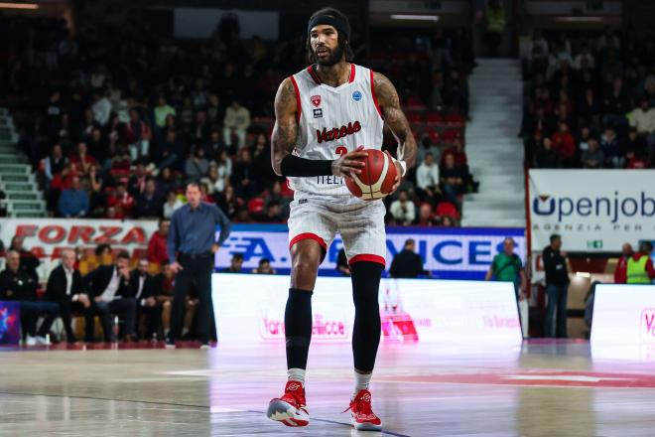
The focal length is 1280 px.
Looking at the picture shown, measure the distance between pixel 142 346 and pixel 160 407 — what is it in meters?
10.1

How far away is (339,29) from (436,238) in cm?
1750

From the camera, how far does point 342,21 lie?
23.7 ft

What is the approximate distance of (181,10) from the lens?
36938 mm

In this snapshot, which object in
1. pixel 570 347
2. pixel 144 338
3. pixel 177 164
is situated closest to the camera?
pixel 570 347

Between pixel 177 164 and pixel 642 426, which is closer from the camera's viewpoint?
pixel 642 426

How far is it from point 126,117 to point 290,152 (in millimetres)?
22935

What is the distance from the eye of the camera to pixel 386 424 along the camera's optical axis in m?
6.61

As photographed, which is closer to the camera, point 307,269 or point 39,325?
point 307,269

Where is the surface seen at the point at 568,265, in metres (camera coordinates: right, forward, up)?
(4.60, 24.47, -0.90)

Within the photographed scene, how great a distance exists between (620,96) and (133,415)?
85.7 ft

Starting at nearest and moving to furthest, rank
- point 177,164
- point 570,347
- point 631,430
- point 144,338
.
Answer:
1. point 631,430
2. point 570,347
3. point 144,338
4. point 177,164

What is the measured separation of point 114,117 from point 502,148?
9606 mm

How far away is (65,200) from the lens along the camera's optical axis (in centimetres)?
2461

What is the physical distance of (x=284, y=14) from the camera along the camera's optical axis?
37.2 metres

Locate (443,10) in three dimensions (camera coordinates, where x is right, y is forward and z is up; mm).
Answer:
(3502, 38781, 6297)

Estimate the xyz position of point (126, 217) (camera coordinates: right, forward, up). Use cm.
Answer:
(-392, 2497, 3)

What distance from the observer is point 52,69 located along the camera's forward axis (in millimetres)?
31688

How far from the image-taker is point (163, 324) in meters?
21.2

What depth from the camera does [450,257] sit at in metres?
24.5

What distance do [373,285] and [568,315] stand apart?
1817 cm

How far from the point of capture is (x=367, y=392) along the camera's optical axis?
6.73 metres

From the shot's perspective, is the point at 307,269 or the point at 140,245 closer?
the point at 307,269
